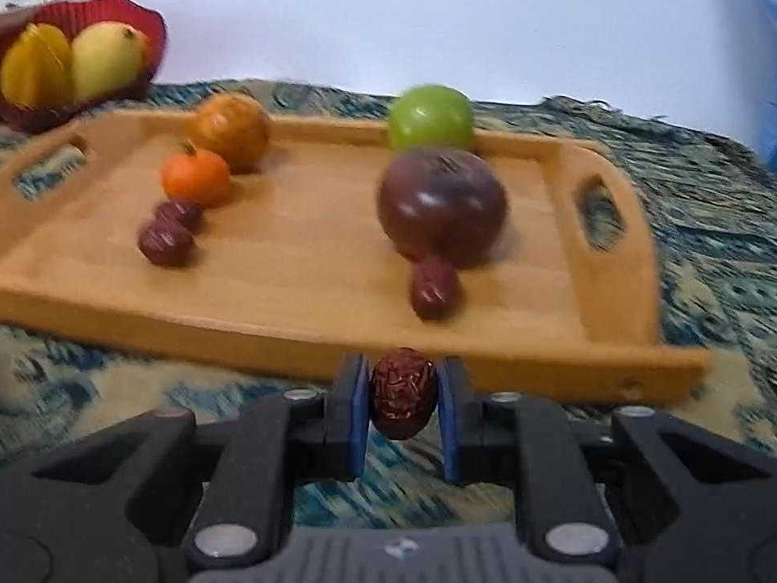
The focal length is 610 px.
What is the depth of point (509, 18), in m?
0.71
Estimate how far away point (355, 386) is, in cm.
11.3
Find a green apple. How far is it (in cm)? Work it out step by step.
Position in the image: (431, 114)
Edge pixels: (387, 118), (472, 117)
Span in the image = sqrt((472 - 387)**2 + (118 - 117)**2) = 85 px
Actual span ~ 5.4 cm
Distance = focal length * actual span / span in the image = 610 * 5.4 / 85 = 38.8 cm
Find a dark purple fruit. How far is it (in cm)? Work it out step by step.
Position in the image: (440, 201)
Edge pixels: (377, 195), (506, 216)
Span in the image = sqrt((506 - 377)**2 + (216 - 195)**2) = 131 px
Actual span ~ 6.2 cm
Distance = focal length * actual span / span in the image = 610 * 6.2 / 131 = 28.9 cm
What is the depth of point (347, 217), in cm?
33.6
